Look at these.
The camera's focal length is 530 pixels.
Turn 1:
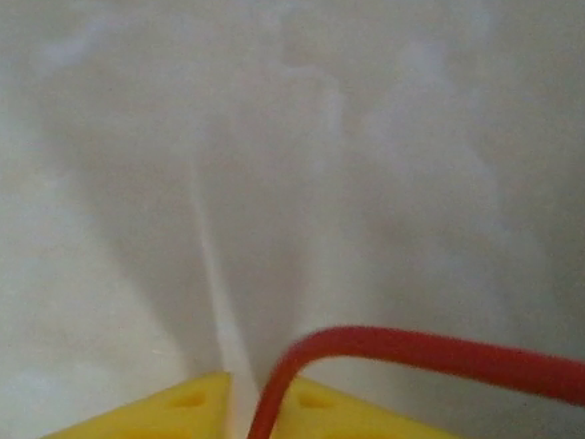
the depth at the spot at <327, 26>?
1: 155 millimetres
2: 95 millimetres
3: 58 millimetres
2

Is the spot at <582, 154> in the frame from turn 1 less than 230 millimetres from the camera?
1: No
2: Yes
2

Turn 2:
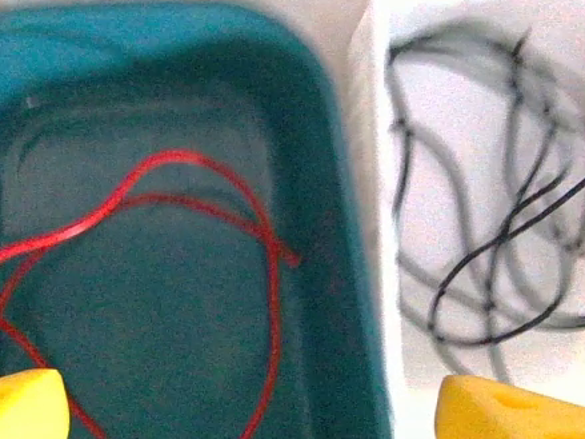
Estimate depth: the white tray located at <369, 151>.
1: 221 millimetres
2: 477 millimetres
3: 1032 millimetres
1

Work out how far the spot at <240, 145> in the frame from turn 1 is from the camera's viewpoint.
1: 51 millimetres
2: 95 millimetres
2

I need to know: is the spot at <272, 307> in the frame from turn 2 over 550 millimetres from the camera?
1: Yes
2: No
2

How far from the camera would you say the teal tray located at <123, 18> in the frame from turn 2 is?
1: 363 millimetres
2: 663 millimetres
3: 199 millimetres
3

